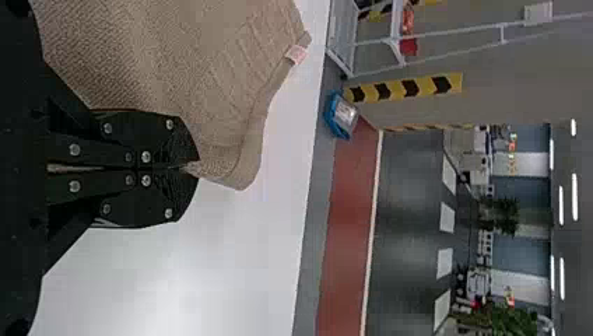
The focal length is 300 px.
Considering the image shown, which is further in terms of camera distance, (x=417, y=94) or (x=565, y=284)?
(x=565, y=284)

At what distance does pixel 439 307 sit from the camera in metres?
6.077

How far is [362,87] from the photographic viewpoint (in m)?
2.182

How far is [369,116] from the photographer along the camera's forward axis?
2553mm

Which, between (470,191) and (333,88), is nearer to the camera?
(333,88)

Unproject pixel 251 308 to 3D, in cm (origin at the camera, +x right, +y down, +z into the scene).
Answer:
(-5.4, 15.3, 32.7)

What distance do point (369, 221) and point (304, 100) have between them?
103.10 inches

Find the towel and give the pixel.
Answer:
(168, 63)

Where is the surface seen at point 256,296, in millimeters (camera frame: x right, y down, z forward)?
(-49, 143, 334)

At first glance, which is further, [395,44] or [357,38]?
[357,38]

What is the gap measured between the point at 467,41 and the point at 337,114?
0.904m

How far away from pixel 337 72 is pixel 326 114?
0.394 m

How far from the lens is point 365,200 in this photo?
2765 mm

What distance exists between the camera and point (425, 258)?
494.9cm

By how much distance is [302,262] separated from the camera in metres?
1.922

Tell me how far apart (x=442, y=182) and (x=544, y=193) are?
781.8 cm

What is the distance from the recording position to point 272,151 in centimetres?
35.3

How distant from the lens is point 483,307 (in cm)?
785.4
